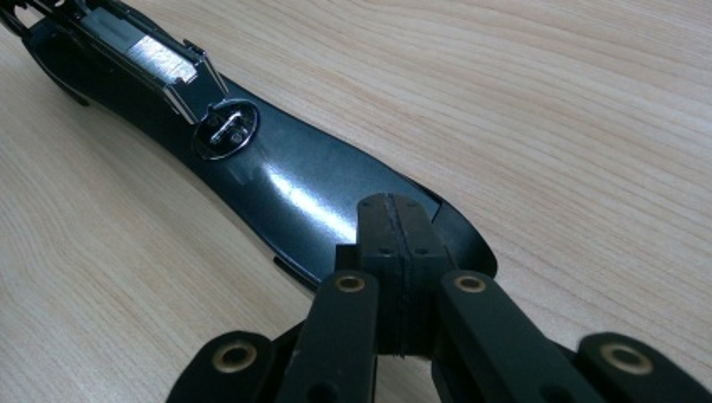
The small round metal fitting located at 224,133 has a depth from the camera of 14 cm.
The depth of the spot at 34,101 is 18 cm.
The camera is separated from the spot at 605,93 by 15 cm.
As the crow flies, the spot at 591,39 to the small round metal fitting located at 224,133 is 16 cm.
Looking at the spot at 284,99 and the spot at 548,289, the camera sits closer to the spot at 548,289.
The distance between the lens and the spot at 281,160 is 13 cm.
